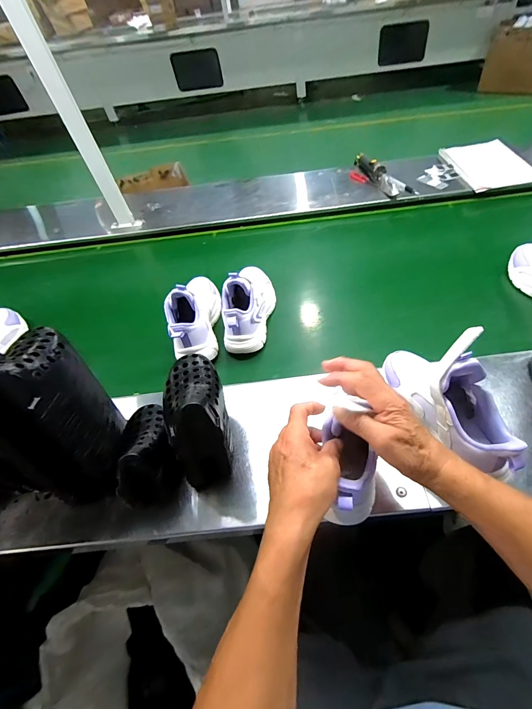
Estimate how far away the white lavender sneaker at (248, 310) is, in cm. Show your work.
Edges: (248, 266), (248, 354)
True span across the view ≈ 17.8 cm
Apparent span = 354 - 266 = 88 px
Focal length ≈ 320 px
Depth = focal length · true span / apparent span = 320 · 17.8 / 88 = 64.7 cm
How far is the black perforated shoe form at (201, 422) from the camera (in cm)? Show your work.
Edges: (183, 356), (209, 487)
True span across the view ≈ 17.9 cm
Apparent span = √((209 - 183)² + (487 - 356)²) = 134 px
Depth = focal length · true span / apparent span = 320 · 17.9 / 134 = 42.7 cm
